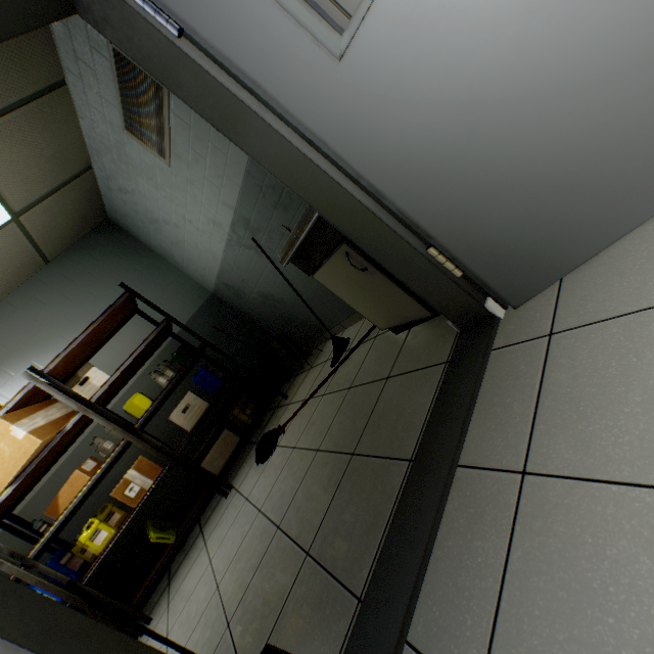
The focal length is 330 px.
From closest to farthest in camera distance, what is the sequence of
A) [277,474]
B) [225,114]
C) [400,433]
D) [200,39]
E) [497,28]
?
[497,28] → [200,39] → [225,114] → [400,433] → [277,474]

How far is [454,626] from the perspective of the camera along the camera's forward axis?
81 centimetres

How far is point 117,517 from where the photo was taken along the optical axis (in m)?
3.29

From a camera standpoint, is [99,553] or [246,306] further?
[246,306]

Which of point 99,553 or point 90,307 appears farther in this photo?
point 90,307

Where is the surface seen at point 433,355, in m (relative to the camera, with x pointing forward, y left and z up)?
(1.72, -0.56, -0.15)

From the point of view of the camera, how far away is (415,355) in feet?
6.20

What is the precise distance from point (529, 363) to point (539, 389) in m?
0.13

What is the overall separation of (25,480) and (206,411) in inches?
66.7

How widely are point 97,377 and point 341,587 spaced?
332 centimetres

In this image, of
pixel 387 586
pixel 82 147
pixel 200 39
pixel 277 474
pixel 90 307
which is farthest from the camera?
pixel 90 307

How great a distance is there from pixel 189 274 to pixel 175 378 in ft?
5.66

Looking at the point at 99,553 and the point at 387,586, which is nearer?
the point at 387,586

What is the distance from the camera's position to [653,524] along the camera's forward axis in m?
0.63

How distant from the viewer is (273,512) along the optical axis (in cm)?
218

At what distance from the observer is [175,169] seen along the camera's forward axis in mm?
2967

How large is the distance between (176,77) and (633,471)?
6.07ft

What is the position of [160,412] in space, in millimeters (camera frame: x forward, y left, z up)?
(4078, 2071, -1064)

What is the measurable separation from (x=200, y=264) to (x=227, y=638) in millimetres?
3687

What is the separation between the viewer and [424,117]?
105 centimetres

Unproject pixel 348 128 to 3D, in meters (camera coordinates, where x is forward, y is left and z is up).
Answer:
(1.12, -0.08, 0.68)

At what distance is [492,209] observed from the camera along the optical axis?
1149 millimetres

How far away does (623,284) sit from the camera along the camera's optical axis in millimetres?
1017
